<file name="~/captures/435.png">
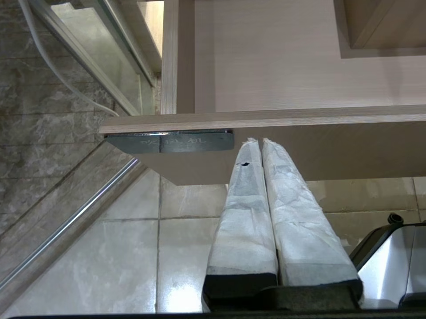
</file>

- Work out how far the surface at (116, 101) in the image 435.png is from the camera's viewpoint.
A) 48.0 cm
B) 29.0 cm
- A
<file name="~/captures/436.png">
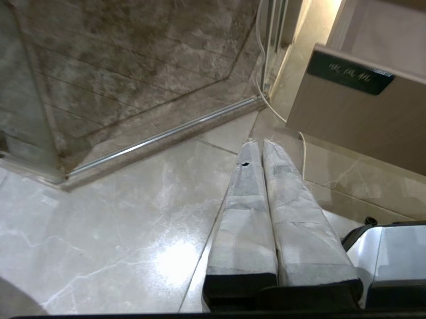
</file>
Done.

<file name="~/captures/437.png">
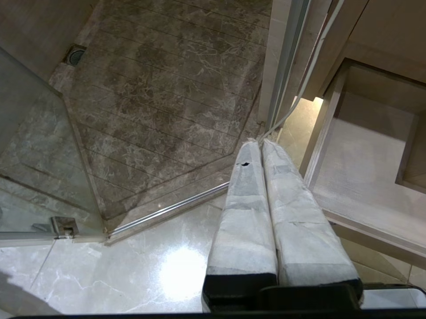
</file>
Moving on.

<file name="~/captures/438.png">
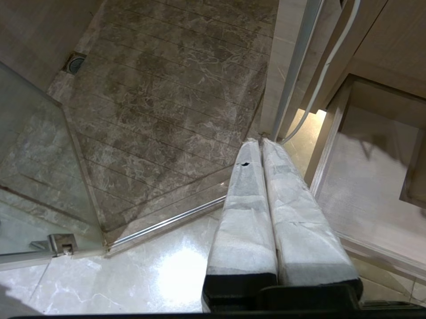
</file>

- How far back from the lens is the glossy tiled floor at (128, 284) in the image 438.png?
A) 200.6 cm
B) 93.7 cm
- B
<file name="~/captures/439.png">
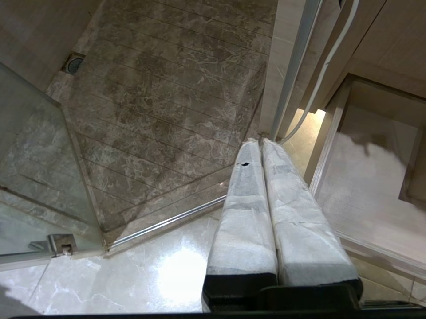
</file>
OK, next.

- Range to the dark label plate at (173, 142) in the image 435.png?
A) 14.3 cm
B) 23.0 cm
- B
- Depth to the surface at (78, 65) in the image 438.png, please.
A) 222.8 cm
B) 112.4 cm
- B
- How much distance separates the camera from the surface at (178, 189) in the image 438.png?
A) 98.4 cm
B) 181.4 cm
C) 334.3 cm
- A
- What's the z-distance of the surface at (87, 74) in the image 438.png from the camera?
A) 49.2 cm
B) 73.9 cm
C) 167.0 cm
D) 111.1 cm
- D
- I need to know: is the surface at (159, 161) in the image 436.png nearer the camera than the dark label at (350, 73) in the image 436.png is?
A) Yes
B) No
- B
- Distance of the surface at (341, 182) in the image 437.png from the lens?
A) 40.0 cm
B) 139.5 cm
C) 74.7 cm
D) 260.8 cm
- C
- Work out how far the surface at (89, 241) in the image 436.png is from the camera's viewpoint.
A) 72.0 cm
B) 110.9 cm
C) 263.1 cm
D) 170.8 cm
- A
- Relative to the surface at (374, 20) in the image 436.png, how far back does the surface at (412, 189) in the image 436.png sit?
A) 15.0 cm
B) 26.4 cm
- A
